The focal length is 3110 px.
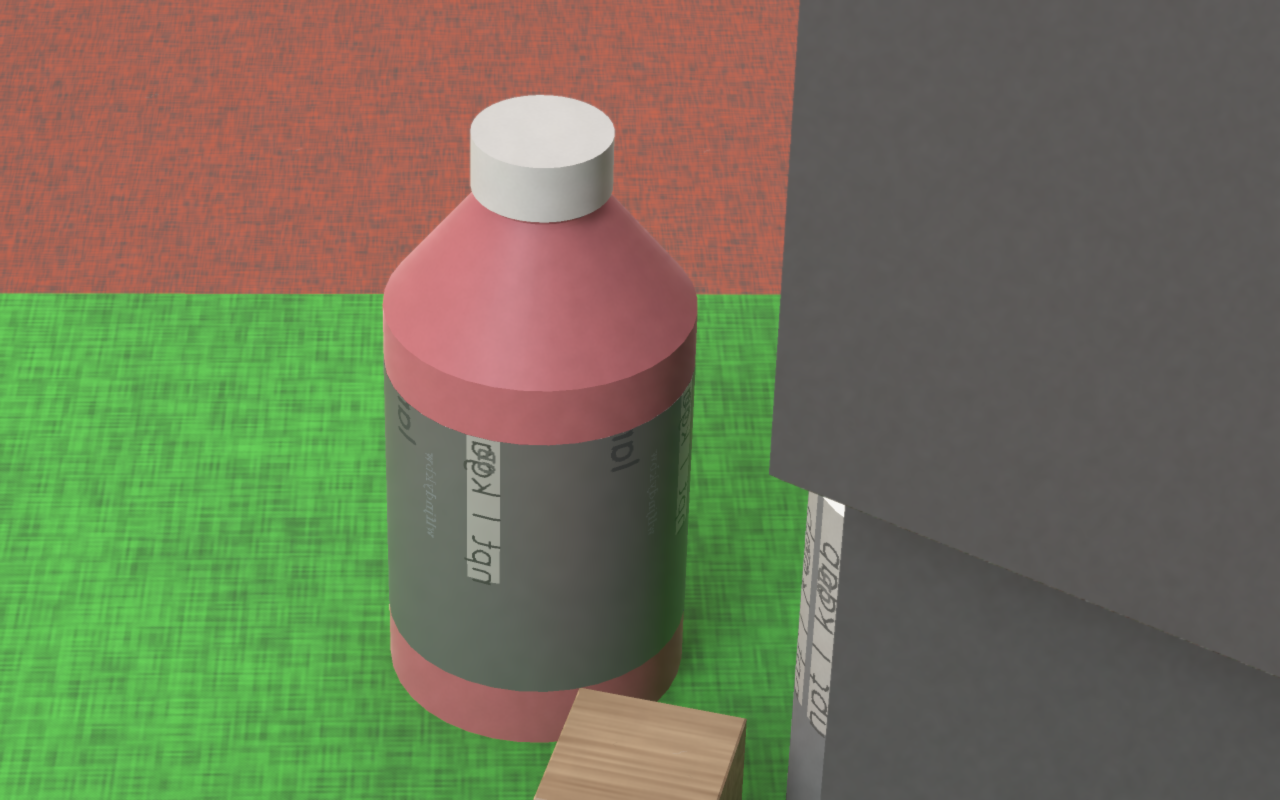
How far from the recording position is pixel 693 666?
721mm

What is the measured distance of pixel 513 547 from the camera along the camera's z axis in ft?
2.184

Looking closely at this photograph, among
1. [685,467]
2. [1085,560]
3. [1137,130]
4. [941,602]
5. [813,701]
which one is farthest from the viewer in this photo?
[685,467]

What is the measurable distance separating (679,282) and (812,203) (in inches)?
11.09

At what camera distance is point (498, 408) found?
645mm

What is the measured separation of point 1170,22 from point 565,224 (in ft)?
1.012

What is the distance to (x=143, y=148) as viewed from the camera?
246.3 cm

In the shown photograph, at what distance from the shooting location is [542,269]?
0.643 m

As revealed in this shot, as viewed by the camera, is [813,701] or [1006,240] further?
[813,701]

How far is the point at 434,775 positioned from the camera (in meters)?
0.687

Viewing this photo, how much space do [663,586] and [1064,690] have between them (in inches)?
10.36

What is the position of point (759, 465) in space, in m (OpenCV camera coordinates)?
(0.030, 0.017, 0.786)

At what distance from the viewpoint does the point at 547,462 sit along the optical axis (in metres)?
0.652

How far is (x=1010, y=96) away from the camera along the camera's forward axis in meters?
0.361

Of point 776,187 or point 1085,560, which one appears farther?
point 776,187

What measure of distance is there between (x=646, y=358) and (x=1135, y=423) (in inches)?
11.09

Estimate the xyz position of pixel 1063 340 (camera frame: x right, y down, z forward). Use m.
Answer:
(0.051, -0.007, 0.374)
